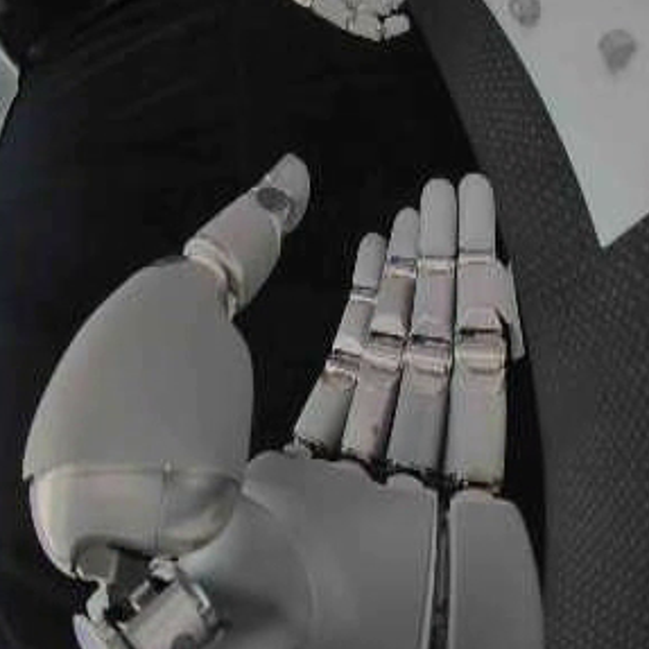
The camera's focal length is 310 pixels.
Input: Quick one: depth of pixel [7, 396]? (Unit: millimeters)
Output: 634mm
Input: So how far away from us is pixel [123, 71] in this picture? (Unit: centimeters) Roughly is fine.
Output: 82cm
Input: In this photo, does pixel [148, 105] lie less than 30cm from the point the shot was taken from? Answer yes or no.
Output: no
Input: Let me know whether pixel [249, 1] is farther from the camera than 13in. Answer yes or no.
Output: yes
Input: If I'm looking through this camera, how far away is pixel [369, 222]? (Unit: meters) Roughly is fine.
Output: 0.67m
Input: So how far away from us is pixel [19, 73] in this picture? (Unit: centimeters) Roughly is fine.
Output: 85cm
